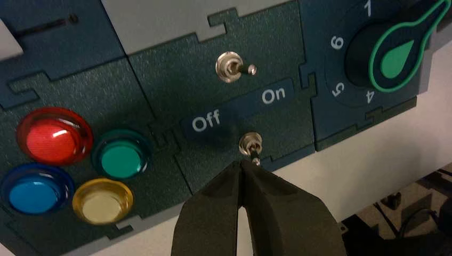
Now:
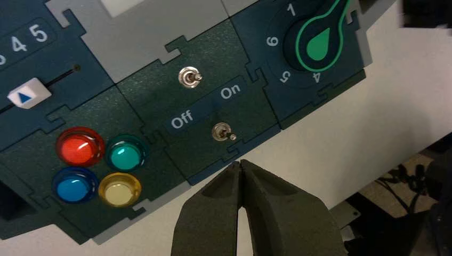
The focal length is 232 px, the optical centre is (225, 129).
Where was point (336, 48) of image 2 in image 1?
[410, 68]
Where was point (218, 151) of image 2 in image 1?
hidden
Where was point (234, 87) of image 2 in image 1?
[280, 91]
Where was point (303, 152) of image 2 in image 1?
[309, 171]
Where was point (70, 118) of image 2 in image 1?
[47, 92]
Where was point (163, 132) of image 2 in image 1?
[179, 134]
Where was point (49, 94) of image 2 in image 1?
[20, 49]
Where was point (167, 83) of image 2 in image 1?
[199, 69]
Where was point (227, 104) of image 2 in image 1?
[265, 111]
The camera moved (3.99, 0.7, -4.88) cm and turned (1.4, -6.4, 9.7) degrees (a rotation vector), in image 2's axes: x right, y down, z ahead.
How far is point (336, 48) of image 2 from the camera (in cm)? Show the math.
Match in image 1: (410, 68)
Lens distortion: small
Without the rotation = (410, 68) rotated by (-1.4, 6.4, -9.7) degrees = (440, 33)
Disparity in x = 440 - 336 = 104 px
Pixels from centre = 440 - 225 = 215 px
Depth = (focal length · move right - pixels from centre · move ahead) / disparity = (232 · 3.99 - 215 · (-4.88)) / 104 = (925.68 - (-1049.2)) / 104 = 1974.88 / 104 = 19.0 cm
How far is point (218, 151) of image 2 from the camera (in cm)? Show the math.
Match in image 1: hidden, so can't triangulate
Depth by eye ≈ 21.0 cm
